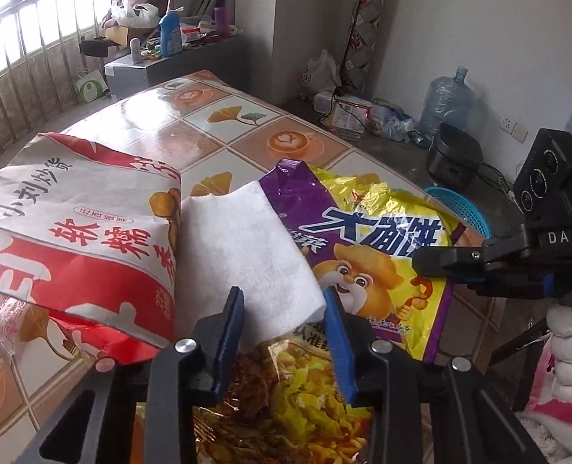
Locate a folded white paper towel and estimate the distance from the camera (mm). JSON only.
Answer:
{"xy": [244, 252], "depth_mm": 138}

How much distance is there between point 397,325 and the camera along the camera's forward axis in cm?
11.7

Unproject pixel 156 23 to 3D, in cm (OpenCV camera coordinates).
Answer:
(-67.6, -110.8, 99.6)

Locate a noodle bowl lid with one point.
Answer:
(292, 410)

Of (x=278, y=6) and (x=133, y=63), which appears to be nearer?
(x=133, y=63)

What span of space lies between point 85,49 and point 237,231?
181.9cm

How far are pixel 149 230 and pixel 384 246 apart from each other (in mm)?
123

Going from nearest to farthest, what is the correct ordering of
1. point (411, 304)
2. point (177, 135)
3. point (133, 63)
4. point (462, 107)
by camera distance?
point (411, 304)
point (177, 135)
point (133, 63)
point (462, 107)

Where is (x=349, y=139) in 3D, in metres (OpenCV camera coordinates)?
(0.291, -0.426, 1.171)

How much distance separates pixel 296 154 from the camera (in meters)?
0.262

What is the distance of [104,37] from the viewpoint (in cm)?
104.0

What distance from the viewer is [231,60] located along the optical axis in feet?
3.446

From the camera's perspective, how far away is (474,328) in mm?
154

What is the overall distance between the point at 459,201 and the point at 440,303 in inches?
27.88

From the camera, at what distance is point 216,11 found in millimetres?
857

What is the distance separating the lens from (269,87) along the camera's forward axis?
4.047 feet

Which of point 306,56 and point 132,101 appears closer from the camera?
point 132,101

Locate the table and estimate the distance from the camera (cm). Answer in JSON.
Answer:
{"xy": [209, 133], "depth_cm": 28.0}

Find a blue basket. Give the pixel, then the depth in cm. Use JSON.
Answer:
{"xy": [466, 204], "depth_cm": 66.2}

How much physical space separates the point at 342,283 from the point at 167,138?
0.821 ft

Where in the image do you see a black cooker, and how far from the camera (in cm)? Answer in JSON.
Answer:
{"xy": [455, 155], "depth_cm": 90.1}

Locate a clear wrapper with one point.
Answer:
[2,322]

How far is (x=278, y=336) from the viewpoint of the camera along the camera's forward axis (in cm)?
10.8
